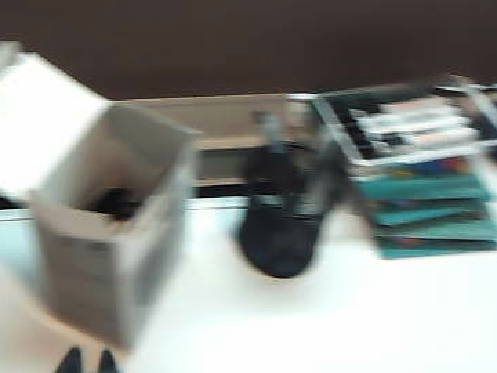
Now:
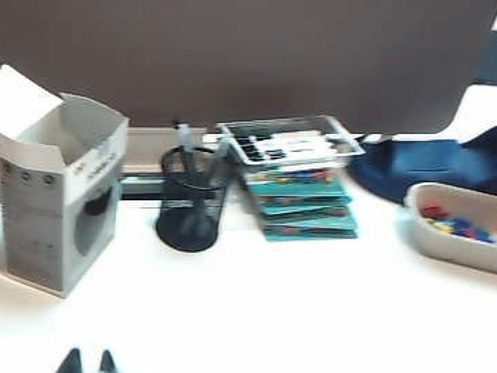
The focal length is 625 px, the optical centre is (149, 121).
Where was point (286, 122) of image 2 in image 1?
[404, 87]
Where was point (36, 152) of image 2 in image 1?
[77, 218]
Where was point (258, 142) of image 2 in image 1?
[369, 120]
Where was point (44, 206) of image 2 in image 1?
[93, 272]
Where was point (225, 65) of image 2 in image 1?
[326, 13]
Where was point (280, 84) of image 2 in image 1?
[399, 32]
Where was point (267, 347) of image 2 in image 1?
out of view
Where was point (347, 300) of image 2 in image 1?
[489, 351]
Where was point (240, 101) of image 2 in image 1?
[343, 54]
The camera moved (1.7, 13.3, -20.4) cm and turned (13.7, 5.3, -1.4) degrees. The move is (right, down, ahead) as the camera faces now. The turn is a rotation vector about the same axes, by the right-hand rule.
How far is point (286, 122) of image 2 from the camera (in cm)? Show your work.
Same point in image 1: (404, 87)
Lens distortion: small
Without the rotation = (404, 87) rotated by (-13.7, -5.3, 1.4) degrees = (341, 242)
Disparity in y = 242 - 122 = 120 px
Pixels from centre = 242 - 121 = 121 px
Depth = (focal length * move down - pixels from centre * move ahead) / disparity = (625 * 13.3 - 121 * (-20.4)) / 120 = (8312.5 - (-2468.4)) / 120 = 10780.9 / 120 = 89.8 cm
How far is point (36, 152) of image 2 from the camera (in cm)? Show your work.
Same point in image 1: (77, 218)
Lens distortion: small
Without the rotation = (77, 218) rotated by (-13.7, -5.3, 1.4) degrees = (6, 380)
Disparity in y = 380 - 152 = 228 px
Pixels from centre = 380 - 121 = 259 px
Depth = (focal length * move down - pixels from centre * move ahead) / disparity = (625 * 13.3 - 259 * (-20.4)) / 228 = (8312.5 - (-5283.6)) / 228 = 13596.1 / 228 = 59.6 cm
